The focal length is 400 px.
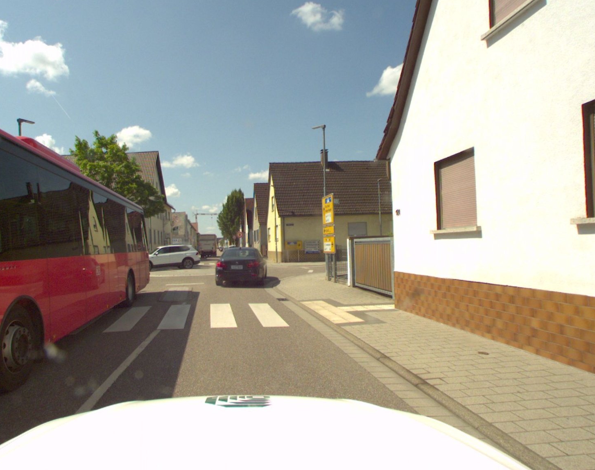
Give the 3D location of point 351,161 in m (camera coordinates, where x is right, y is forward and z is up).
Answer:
(4.65, 38.42, 6.75)

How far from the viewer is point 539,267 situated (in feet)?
17.9

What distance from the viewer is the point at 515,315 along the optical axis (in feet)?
19.1

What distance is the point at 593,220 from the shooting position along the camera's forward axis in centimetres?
466

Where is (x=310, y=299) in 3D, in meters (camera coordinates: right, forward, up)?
(0.26, 11.17, -1.77)

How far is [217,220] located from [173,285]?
193 ft

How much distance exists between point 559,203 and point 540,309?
129 cm

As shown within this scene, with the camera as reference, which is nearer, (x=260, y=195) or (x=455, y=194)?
(x=455, y=194)

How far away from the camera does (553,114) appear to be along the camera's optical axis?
5.21 metres

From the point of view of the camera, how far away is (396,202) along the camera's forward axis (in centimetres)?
917

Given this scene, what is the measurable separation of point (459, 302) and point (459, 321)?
1.04 feet

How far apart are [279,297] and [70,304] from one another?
6810mm

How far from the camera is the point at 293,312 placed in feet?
30.1

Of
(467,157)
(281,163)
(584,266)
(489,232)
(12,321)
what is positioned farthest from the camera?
(281,163)

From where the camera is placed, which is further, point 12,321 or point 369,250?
point 369,250

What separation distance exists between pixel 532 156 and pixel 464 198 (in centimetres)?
145

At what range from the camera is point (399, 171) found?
29.4ft

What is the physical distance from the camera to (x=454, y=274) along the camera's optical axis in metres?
7.12

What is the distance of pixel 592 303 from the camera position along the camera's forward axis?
473 cm

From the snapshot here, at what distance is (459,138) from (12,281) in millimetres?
6705

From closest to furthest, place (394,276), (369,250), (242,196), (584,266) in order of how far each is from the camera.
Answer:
(584,266), (394,276), (369,250), (242,196)

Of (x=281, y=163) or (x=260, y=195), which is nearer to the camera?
(x=281, y=163)

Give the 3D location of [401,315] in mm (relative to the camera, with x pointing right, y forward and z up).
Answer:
(2002, 8396, -1596)
